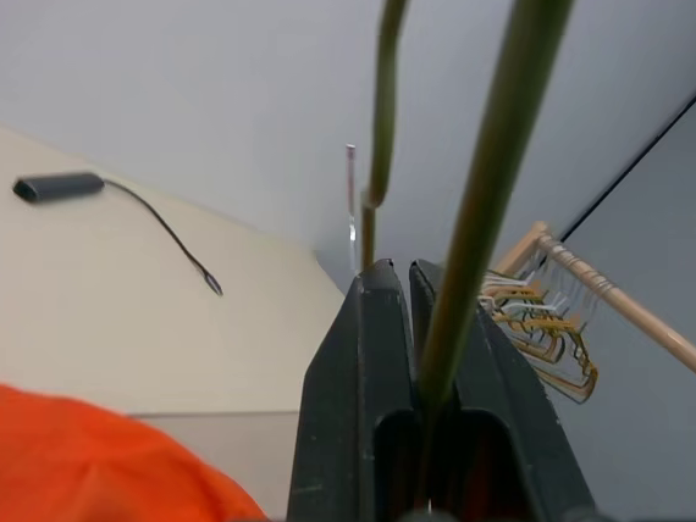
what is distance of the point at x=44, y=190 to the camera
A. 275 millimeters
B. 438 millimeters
B. 438 millimeters

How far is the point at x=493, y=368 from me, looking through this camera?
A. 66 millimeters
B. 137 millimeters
A. 66 millimeters

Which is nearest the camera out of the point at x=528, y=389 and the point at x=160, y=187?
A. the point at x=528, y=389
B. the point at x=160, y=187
A. the point at x=528, y=389

